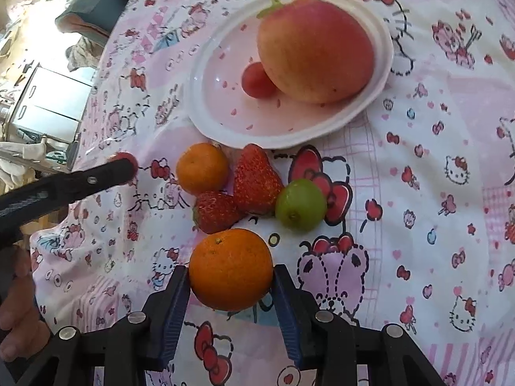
> Tearing strips off a print of this image starting at its bottom, which of the orange seen at [230, 268] or the green fruit seen at [302, 203] is torn away first?
The orange
> Picture a shutter sliding up over the image from the bottom. Which gets covered first: the green fruit seen at [302, 203] or the orange seen at [230, 268]?
The orange
